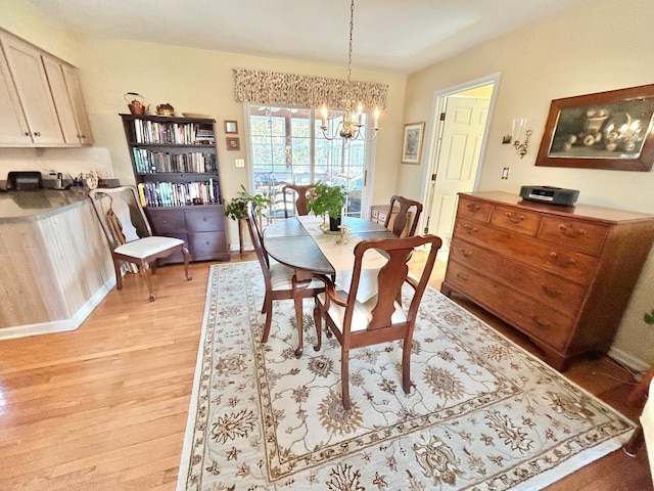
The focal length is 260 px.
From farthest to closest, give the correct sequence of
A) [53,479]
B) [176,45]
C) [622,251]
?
[176,45] > [622,251] > [53,479]

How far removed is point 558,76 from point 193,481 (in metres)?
3.53

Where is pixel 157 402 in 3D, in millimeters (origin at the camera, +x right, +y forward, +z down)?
(-972, 1507, 902)

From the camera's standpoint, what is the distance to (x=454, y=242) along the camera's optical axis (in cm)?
253

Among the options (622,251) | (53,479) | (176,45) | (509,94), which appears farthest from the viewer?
(176,45)

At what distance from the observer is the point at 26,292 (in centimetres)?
195

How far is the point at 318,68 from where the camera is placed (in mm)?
3492

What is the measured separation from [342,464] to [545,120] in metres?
2.90

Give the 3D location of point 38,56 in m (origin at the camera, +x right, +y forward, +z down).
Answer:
(-2.52, 2.29, -1.65)

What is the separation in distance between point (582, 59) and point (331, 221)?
7.25 ft

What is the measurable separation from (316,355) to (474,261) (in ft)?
5.23

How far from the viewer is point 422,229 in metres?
3.96

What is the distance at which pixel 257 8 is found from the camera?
84.4 inches

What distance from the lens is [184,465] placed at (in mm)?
1189

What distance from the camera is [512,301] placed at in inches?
80.0

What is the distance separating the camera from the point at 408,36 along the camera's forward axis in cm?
261

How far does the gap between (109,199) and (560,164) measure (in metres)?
4.13

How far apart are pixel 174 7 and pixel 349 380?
3.20m

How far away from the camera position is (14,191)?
248 centimetres

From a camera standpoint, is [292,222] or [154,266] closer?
[292,222]

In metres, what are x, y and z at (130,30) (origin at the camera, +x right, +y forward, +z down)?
(-1.97, 2.62, -2.15)

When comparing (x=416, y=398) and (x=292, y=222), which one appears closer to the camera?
(x=416, y=398)

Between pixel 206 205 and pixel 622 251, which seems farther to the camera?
pixel 206 205
